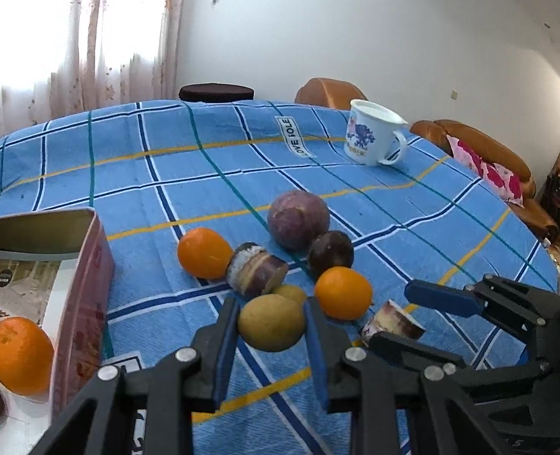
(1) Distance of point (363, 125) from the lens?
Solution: 0.4 m
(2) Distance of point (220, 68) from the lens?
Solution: 2.1 m
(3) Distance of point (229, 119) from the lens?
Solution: 0.4 m
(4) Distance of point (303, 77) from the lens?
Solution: 2.2 m
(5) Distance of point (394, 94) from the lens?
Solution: 2.2 m
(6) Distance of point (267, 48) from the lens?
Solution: 2.0 m
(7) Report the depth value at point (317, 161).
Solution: 0.4 m
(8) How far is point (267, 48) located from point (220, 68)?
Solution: 0.5 m
